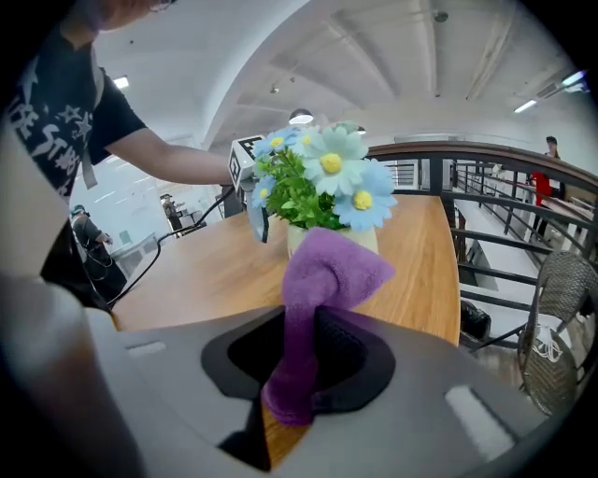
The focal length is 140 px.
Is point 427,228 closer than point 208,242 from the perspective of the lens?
Yes

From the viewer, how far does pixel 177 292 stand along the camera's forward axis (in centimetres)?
20.8

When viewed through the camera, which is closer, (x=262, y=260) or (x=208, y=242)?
(x=262, y=260)

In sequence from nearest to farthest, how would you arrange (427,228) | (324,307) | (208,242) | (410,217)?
(324,307)
(427,228)
(410,217)
(208,242)

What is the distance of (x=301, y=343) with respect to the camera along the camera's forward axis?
90 mm

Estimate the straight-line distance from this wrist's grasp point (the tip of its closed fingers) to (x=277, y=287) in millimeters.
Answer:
89

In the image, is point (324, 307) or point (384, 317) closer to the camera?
point (324, 307)

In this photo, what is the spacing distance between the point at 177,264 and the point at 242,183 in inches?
13.03

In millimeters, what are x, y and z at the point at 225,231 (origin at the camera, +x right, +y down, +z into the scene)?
(-307, -24, 530)

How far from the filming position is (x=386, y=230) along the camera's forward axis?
0.884 ft

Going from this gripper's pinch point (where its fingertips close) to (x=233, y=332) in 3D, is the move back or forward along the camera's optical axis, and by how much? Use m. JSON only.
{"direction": "back", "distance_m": 0.049}

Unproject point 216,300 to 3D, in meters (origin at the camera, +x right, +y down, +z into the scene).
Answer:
(-0.127, 0.094, 0.182)

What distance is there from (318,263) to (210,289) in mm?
207

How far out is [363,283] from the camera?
10.0cm

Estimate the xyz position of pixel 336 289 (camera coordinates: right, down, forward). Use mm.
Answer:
(27, 40, 101)

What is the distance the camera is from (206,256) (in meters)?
0.337

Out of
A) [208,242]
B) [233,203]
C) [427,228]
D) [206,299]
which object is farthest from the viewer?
[233,203]

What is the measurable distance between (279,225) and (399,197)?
476mm

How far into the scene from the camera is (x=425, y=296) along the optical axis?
117mm

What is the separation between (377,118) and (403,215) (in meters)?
6.377

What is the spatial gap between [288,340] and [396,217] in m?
0.359

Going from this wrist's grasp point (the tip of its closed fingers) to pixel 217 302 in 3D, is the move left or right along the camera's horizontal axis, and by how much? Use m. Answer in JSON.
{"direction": "left", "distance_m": 0.117}

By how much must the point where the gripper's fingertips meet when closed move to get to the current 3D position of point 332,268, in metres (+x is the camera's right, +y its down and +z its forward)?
(0.030, -0.029, -0.003)

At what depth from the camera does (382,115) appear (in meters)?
3.870

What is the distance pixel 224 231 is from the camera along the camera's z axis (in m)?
0.526

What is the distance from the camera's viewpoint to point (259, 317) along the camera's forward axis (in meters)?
0.074

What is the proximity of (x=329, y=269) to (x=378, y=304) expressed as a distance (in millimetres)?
81
